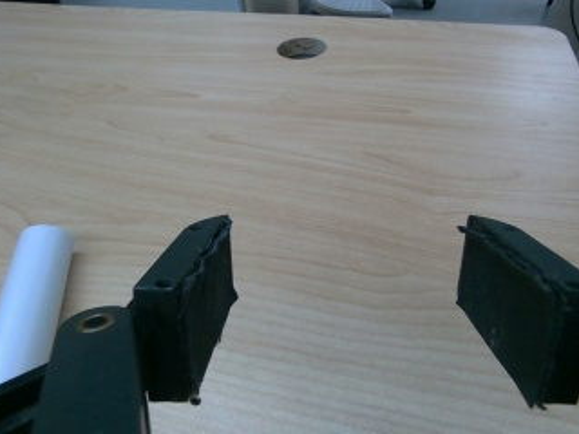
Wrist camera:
Depth to the surface at (371, 335), please.
7.0 inches

Which one is closer to the lens, the surface at (313, 143) or the surface at (75, 53), in this image?
the surface at (313, 143)

How far from the surface at (388, 136) is the surface at (261, 214)?
4.4 inches

How much distance separates the camera from the surface at (413, 389)?
6.3 inches

Which one is less deep in the scene, the surface at (261, 214) or the surface at (388, 136)?
the surface at (261, 214)

Looking at this photo, what's the depth of the surface at (140, 261)?
8.7 inches

How far is the surface at (313, 143) away from the surface at (371, 335)?
5.8 inches

